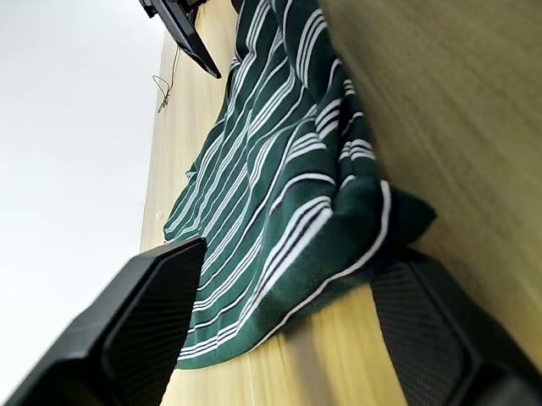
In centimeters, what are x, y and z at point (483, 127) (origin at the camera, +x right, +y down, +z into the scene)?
(6.5, -2.9, 8.0)

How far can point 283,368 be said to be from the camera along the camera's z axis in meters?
0.134

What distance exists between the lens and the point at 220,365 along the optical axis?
0.182 metres

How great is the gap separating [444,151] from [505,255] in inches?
1.49

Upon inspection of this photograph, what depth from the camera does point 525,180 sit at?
0.069m

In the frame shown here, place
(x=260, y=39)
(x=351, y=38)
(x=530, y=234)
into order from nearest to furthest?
(x=530, y=234), (x=351, y=38), (x=260, y=39)

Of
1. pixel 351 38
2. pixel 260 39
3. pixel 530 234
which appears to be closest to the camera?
pixel 530 234

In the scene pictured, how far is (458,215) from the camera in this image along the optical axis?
8.1cm

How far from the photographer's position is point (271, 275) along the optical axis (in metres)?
0.109

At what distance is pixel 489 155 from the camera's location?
0.077 metres

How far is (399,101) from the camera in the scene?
0.344 feet

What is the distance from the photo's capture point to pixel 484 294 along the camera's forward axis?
0.073 metres

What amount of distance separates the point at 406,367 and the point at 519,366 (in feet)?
0.097

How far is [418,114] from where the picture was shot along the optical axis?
9.8 cm

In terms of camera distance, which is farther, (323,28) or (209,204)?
(209,204)

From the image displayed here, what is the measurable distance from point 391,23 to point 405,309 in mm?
122

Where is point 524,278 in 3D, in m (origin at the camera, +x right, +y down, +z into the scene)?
(0.065, 0.015, 0.066)

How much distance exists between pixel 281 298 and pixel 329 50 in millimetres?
127

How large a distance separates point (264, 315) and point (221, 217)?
0.377ft

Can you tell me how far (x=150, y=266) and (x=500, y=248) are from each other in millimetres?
97

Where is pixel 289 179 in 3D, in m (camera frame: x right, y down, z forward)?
(0.006, -0.018, 0.111)

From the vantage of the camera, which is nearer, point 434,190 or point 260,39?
point 434,190

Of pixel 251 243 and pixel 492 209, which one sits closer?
pixel 492 209
